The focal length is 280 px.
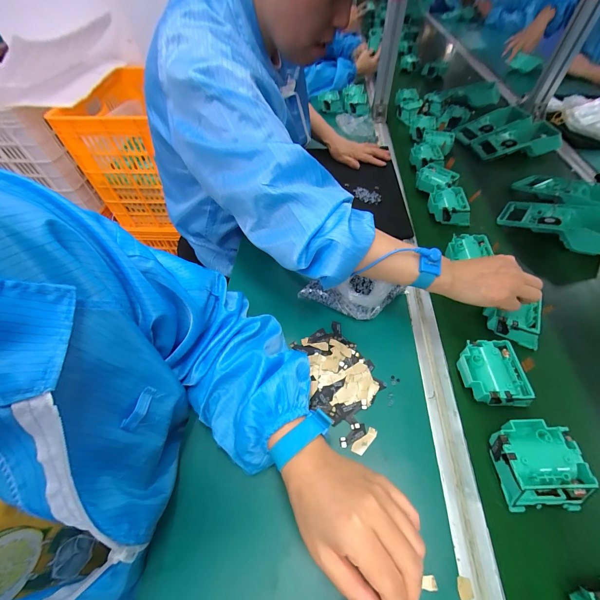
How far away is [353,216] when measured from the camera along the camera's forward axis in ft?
1.140

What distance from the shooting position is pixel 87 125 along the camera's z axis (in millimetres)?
802

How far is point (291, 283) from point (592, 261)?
1.792 feet

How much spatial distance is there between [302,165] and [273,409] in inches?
11.01

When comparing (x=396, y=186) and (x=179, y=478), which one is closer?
(x=179, y=478)

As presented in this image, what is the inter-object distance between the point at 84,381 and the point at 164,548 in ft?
0.681

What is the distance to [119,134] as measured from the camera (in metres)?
0.820

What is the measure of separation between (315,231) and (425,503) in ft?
1.052

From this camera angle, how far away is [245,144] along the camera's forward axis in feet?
1.121

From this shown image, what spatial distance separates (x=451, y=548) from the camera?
27.5 centimetres

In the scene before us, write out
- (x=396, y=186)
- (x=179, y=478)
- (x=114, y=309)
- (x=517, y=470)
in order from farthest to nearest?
(x=396, y=186), (x=179, y=478), (x=517, y=470), (x=114, y=309)

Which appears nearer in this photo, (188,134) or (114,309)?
(114,309)

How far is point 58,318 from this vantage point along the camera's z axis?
0.184 m

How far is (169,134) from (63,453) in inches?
16.73

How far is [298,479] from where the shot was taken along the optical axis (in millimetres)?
252

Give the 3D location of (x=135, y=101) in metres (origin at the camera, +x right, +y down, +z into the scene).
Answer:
(-0.666, -0.805, 1.130)

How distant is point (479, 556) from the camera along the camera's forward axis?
0.267 m

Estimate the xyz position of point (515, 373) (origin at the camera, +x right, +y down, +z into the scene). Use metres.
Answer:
(0.267, 0.091, 0.344)

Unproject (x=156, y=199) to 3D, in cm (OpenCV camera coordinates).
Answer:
(-51.7, -36.0, 100.1)

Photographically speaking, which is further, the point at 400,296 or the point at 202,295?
the point at 400,296

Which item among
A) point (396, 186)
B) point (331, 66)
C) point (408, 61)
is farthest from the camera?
point (408, 61)

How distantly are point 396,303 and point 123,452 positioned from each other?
1.278ft

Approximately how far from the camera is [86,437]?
219 millimetres
